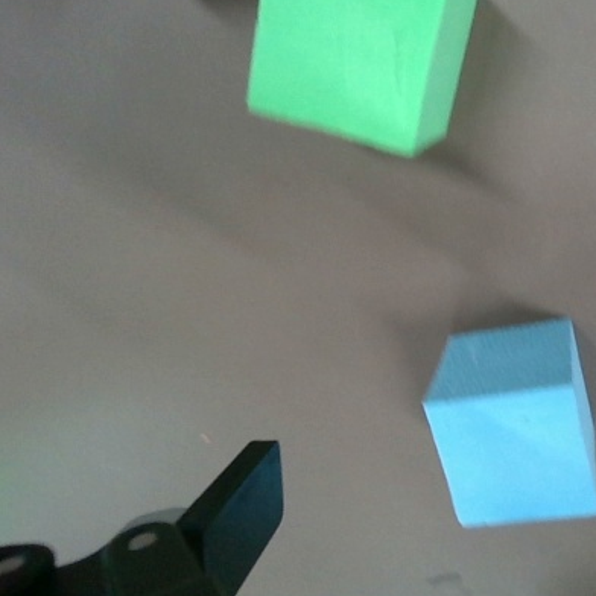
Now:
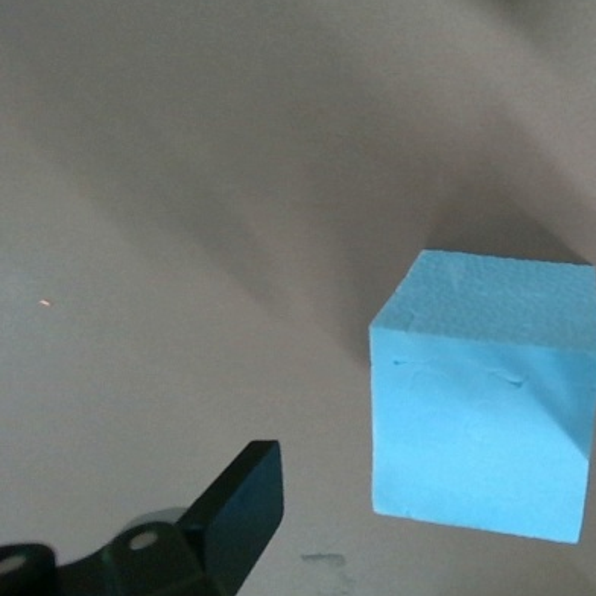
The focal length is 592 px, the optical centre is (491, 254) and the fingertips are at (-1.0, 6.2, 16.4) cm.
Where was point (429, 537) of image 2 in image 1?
[515, 542]
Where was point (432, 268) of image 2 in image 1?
[458, 350]
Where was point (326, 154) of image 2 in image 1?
[370, 291]
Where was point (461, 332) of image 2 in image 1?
[481, 393]
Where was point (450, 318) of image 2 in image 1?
[473, 385]
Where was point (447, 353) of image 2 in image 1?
[477, 410]
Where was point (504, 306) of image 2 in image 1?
[507, 367]
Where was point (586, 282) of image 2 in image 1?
[563, 333]
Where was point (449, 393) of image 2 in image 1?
[484, 434]
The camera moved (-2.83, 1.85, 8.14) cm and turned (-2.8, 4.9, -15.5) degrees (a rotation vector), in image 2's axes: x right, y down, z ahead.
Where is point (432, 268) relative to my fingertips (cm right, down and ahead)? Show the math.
In image 1: (458, 350)
Lens distortion: small
Corrected for the turn = (458, 350) rotated by (2.8, -4.9, 15.5) degrees = (387, 303)
Parallax in x = 387 - 432 = -45 px
Pixels from centre = 387 - 491 = -104 px
Depth = (focal length * move right - pixels from centre * move ahead) / parallax = (592 * (-2.83) - (-104) * 8.14) / (-45) = (-1675.36 - (-846.56)) / (-45) = -828.8 / (-45) = 18.4 cm
Right of the camera = (x - centre x) * depth / focal length = (432 - 491) * 18.4 / 592 = -1.8 cm
Down from the camera = (y - centre y) * depth / focal length = (268 - 254) * 18.4 / 592 = 0.4 cm
From the fingertips = (right, down, depth) - fingertips = (-1.8, 0.4, 18.4) - (-1.0, 6.2, 16.4) = (-0.8, -5.8, 2.0) cm
Between the fingers? no
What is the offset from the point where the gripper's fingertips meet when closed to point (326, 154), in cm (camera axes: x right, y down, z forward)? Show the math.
In image 1: (370, 291)
Lens distortion: small
Corrected for the turn = (370, 291) rotated by (2.8, -4.9, 15.5) degrees = (315, 222)
Parallax in y = 222 - 154 = 68 px
Pixels from centre = 222 - 254 = -32 px
Depth = (focal length * move down - pixels from centre * move ahead) / parallax = (592 * 1.85 - (-32) * 8.14) / 68 = (1095.2 - (-260.48)) / 68 = 1355.68 / 68 = 19.9 cm
Right of the camera = (x - centre x) * depth / focal length = (326 - 491) * 19.9 / 592 = -5.5 cm
Down from the camera = (y - centre y) * depth / focal length = (154 - 254) * 19.9 / 592 = -3.4 cm
From the fingertips = (right, down, depth) - fingertips = (-5.5, -3.4, 19.9) - (-1.0, 6.2, 16.4) = (-4.5, -9.6, 3.5) cm
Between the fingers? no
